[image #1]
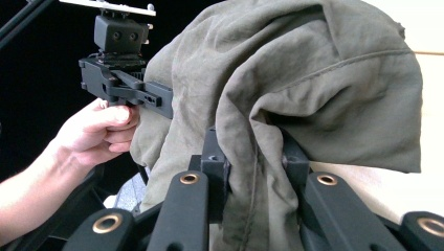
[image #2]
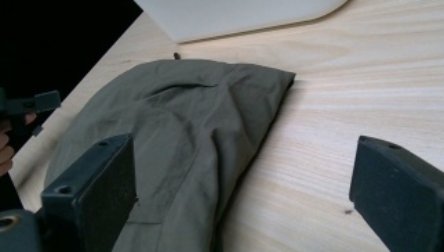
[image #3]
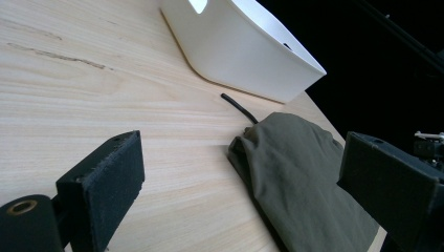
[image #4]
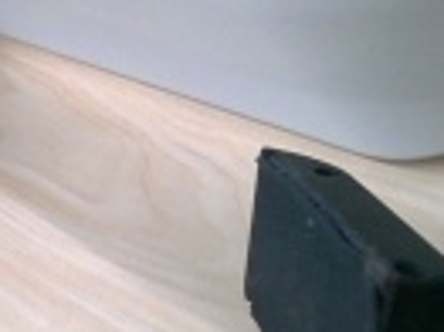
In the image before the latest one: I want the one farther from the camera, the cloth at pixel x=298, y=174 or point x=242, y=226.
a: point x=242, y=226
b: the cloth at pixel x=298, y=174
b
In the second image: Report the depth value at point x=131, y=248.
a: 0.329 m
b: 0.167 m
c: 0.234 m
b
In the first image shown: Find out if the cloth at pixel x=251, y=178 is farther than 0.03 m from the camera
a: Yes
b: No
a
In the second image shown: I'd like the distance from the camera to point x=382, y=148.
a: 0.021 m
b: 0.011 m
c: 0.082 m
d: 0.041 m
c
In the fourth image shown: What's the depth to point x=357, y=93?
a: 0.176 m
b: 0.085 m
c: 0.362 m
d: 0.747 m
a
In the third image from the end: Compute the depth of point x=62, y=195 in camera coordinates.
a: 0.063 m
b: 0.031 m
a
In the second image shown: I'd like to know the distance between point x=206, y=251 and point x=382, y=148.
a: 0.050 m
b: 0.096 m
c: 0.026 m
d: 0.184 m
b
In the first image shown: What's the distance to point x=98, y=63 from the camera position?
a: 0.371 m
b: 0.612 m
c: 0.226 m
c
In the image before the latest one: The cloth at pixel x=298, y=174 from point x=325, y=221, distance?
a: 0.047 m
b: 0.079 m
a
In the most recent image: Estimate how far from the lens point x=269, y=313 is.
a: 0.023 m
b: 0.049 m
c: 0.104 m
c
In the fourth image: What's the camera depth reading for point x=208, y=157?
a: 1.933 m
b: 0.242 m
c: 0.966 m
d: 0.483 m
b
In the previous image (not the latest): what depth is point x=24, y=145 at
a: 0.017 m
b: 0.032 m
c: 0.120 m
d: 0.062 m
c
